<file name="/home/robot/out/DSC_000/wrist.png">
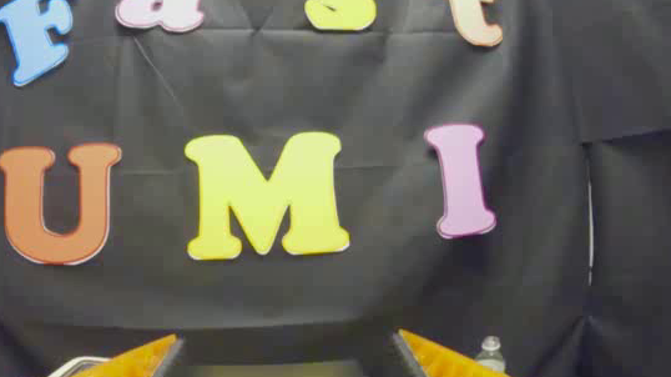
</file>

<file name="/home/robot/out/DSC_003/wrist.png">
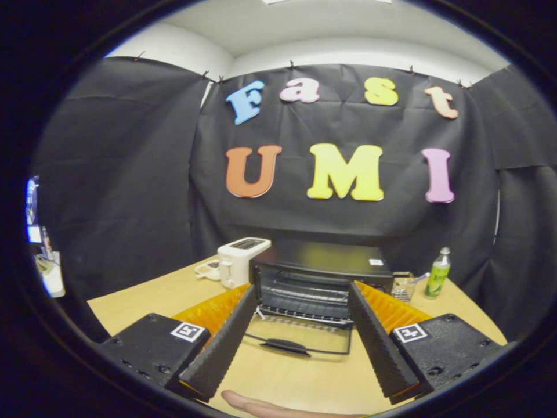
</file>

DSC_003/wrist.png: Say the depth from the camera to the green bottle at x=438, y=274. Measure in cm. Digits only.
35.8
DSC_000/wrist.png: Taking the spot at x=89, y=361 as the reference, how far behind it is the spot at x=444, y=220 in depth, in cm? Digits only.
32.5
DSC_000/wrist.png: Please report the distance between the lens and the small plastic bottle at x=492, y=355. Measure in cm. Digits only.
55.7
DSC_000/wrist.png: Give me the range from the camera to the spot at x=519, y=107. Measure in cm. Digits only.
98.3
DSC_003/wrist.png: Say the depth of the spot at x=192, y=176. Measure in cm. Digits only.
97.0
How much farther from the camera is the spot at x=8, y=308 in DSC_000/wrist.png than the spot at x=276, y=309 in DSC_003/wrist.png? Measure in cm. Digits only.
20.0
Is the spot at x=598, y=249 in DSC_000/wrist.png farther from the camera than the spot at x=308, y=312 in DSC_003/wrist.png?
Yep.
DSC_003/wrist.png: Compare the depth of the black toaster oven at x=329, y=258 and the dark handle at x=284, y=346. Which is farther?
black toaster oven
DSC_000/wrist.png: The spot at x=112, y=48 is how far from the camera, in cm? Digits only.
80.0
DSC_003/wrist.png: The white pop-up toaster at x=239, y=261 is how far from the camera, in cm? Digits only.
51.6
